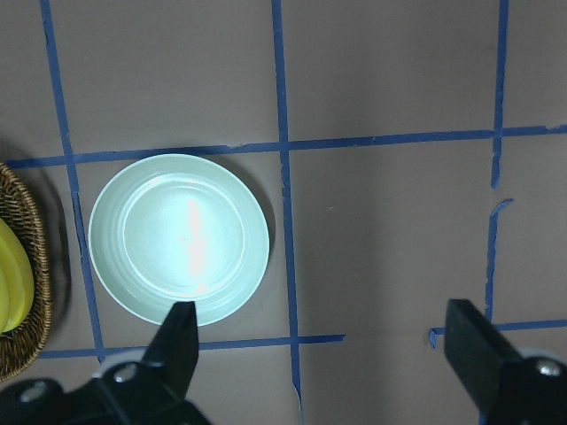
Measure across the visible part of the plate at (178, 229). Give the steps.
Physical size ≈ 19.9 cm
Edge pixels: (88, 235), (269, 243)
Apparent size = √((269 - 88)² + (243 - 235)²) = 181 px
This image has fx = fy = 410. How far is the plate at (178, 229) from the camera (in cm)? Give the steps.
Depth = focal length × physical size / apparent size = 410 × 19.9 / 181 = 45.1 cm
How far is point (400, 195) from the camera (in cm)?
47.4
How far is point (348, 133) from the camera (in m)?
0.458
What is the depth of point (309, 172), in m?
0.466
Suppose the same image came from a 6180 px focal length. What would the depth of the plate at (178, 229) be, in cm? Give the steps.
Depth = focal length × physical size / apparent size = 6180 × 19.9 / 181 = 679.5 cm
